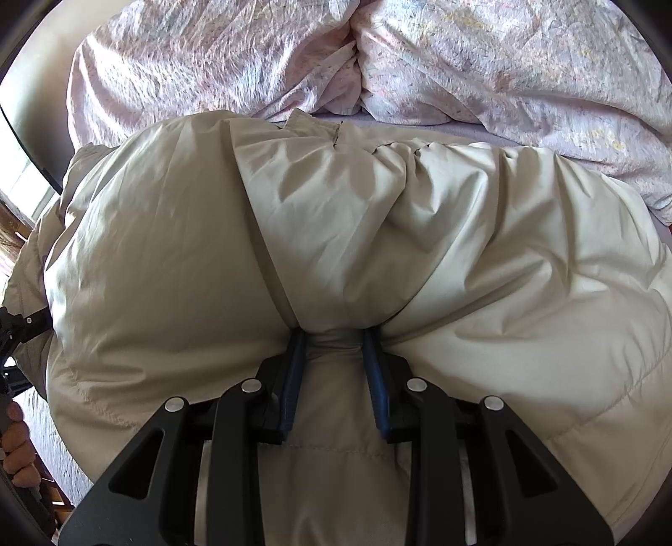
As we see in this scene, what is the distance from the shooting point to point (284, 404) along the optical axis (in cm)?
6.8

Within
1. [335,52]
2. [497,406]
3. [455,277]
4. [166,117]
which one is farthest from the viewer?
[166,117]

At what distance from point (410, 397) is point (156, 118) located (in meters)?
0.384

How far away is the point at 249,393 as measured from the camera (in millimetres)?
67

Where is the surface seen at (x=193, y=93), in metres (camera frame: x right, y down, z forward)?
(-0.165, -0.208, 0.211)

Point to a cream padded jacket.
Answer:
(202, 261)

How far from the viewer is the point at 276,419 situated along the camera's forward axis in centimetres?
6.1

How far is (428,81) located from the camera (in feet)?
0.606

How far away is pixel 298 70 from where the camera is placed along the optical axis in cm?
19.3

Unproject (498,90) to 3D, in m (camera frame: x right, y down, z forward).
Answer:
(0.165, -0.186, 0.174)

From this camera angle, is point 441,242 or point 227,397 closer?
point 227,397

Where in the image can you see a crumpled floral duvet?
[462, 55]

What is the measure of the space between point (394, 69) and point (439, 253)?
0.694ft

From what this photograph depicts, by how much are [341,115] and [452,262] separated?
234 mm

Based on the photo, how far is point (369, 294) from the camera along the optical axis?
0.301 feet

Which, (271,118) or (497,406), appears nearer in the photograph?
(497,406)

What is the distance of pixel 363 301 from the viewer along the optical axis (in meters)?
0.093

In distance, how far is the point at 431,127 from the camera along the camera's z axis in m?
0.226
